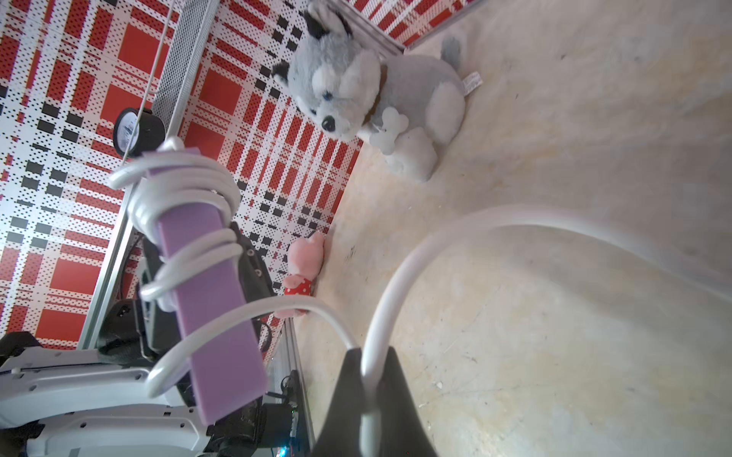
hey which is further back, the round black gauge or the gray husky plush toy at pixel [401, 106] The round black gauge
